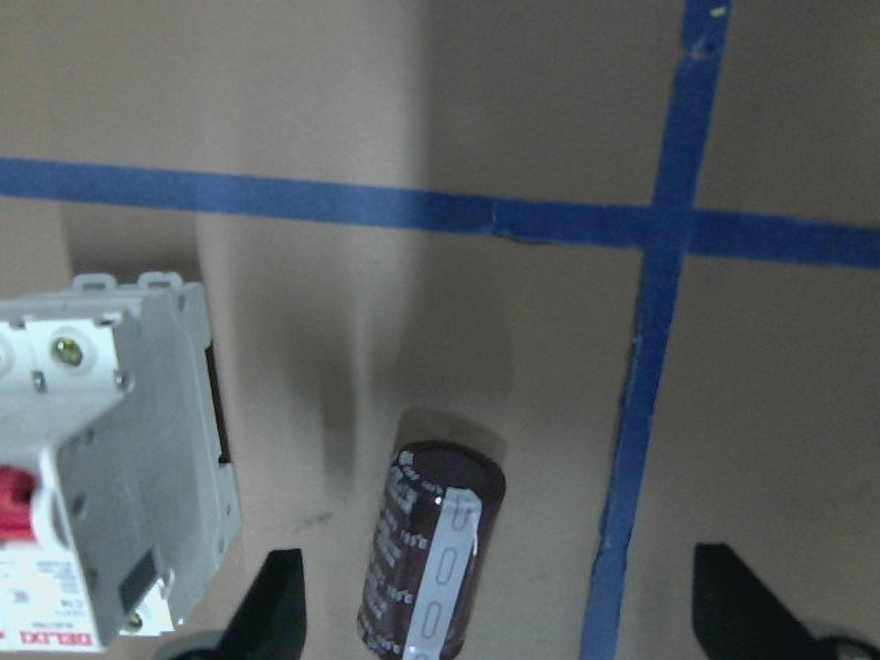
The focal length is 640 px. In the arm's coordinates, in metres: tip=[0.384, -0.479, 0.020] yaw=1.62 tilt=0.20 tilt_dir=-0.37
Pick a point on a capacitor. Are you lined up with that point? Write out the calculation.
Capacitor: pixel (428, 550)
Spot straight below the gripper: (493, 560)
Gap right in the image ≈ -0.016 m
Gap up in the image ≈ 0.007 m
Image right, in the arm's axes = (cos(yaw), sin(yaw)) = (cos(1.62), sin(1.62)) = (-0.049, 0.999)
Image up, in the arm's axes = (-sin(yaw), cos(yaw)) = (-0.999, -0.049)
Move = gap right × image right + gap up × image up = -0.016 × (-0.049, 0.999) + 0.007 × (-0.999, -0.049) = (-0.006, -0.016) m
Target = tip + move = (0.384, -0.479) + (-0.006, -0.016) = (0.378, -0.495) m
Distance to move = √((-0.006)² + (-0.016)²) = 0.017 m
Lined up (within 0.02 m)? 0.017 < 0.02, so yes
